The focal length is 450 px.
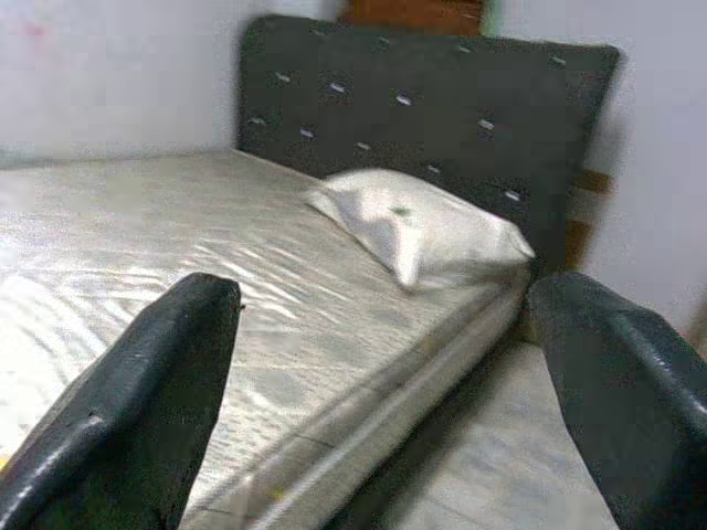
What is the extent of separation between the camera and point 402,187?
43.59 inches

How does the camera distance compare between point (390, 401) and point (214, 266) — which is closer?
point (390, 401)

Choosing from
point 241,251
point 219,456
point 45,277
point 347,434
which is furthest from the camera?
point 241,251

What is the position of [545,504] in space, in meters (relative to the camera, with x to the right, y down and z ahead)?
(0.407, 0.523, 0.964)

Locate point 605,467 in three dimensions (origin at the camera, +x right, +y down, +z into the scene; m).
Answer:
(0.043, 0.036, 0.078)

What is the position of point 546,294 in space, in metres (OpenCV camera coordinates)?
(0.041, 0.008, 0.098)

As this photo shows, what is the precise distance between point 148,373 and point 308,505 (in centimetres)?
60.5

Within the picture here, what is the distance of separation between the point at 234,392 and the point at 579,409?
589mm

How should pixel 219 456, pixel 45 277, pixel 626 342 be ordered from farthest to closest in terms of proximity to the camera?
pixel 45 277, pixel 219 456, pixel 626 342

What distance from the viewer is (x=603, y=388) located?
76 millimetres

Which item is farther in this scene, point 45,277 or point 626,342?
point 45,277

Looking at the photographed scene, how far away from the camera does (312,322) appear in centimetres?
79.4

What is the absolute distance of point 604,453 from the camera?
7.8 centimetres

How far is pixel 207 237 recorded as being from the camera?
41.57 inches

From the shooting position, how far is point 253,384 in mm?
635

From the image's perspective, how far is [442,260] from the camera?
0.943m

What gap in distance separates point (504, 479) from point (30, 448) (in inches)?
44.51

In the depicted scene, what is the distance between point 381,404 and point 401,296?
0.924 feet

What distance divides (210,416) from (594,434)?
7.2 cm

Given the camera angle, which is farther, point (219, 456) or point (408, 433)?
point (408, 433)

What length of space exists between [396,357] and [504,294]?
46.2 cm

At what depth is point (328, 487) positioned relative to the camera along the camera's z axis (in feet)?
2.016

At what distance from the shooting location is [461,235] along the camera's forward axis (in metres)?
0.963
